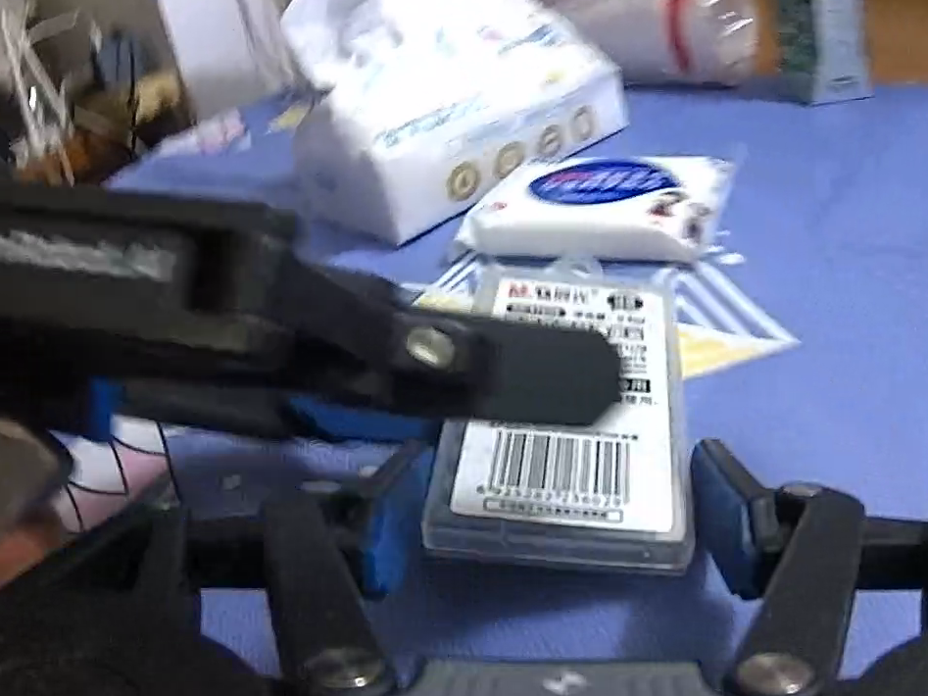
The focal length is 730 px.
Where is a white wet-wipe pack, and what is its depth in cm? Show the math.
Location: (607, 209)
Edge pixels: (479, 203), (721, 211)
Span in the image = sqrt((721 - 479)^2 + (211 - 203)^2) = 242 px
Real span: about 9.1 cm
Depth = focal length * real span / span in the image = 730 * 9.1 / 242 = 27.5 cm
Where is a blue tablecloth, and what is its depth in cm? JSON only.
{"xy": [920, 437], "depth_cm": 15.8}
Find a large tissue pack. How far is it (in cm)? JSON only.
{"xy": [441, 87], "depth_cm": 30.4}
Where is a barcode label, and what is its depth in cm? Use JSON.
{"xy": [558, 468], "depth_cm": 11.7}
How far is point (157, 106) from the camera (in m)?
0.733
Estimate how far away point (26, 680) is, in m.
0.043
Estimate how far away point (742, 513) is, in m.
0.096
